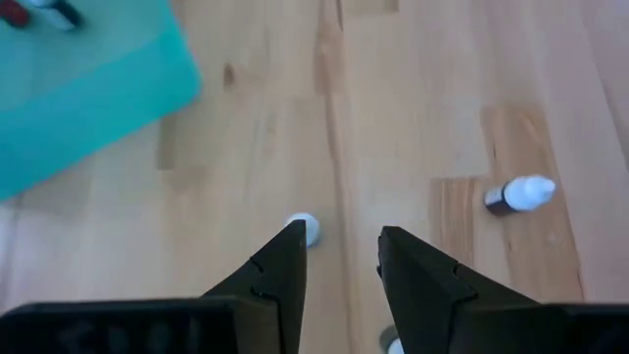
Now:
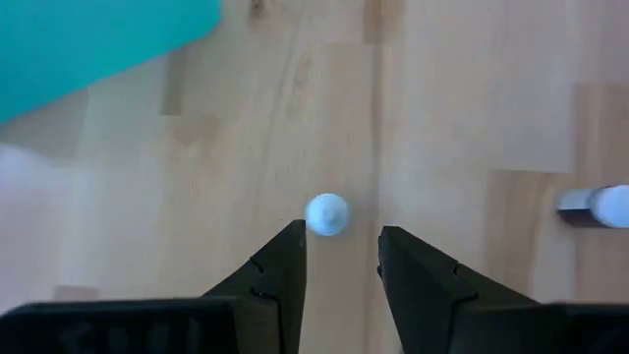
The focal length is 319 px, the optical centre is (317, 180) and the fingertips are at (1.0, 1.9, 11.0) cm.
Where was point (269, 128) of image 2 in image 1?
[249, 169]
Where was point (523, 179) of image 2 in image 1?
[454, 183]
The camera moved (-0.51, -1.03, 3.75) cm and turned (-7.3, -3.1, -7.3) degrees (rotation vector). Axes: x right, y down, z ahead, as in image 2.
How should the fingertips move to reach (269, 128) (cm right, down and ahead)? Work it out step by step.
In image 1: (249, 169)
Lens distortion: small
Without the rotation = (249, 169) rotated by (7.3, 3.1, 7.3) degrees = (271, 121)
Shift in y = 121 - 128 = -7 px, too small to triangulate
Depth ≈ 17.3 cm
Right of the camera = (x - centre x) × depth / focal length = (269 - 317) × 17.3 / 319 = -2.6 cm
Down from the camera = (y - centre y) × depth / focal length = (128 - 180) × 17.3 / 319 = -2.8 cm
Offset = (right, down, depth) - fingertips = (-2.6, -2.8, 17.3) - (1.0, 1.9, 11.0) = (-3.6, -4.7, 6.3) cm
Would closing now pinch that exact spot? no
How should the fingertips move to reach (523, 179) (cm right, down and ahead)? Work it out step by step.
In image 1: (454, 183)
Lens distortion: small
Without the rotation = (454, 183) rotated by (7.3, 3.1, 7.3) degrees = (477, 161)
Shift in x = 477 - 523 = -46 px
Pixels from centre = 477 - 317 = 160 px
Depth = (focal length × move right - pixels from centre × move ahead) / shift = (319 × (-0.51) - 160 × 3.75) / (-46) = (-162.69 - 600) / (-46) = -762.69 / (-46) = 16.6 cm
Right of the camera = (x - centre x) × depth / focal length = (523 - 317) × 16.6 / 319 = 10.7 cm
Down from the camera = (y - centre y) × depth / focal length = (179 - 180) × 16.6 / 319 = -0.1 cm
Offset = (right, down, depth) - fingertips = (10.7, -0.1, 16.6) - (1.0, 1.9, 11.0) = (9.7, -2.0, 5.6) cm
Would closing now pinch that exact spot? no
